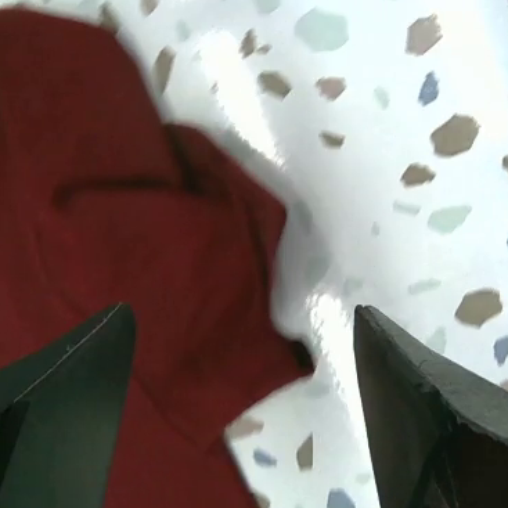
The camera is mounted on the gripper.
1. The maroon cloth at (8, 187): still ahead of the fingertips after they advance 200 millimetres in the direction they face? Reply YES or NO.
NO
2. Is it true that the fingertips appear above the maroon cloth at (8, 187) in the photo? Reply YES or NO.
NO
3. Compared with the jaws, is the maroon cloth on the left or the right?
left
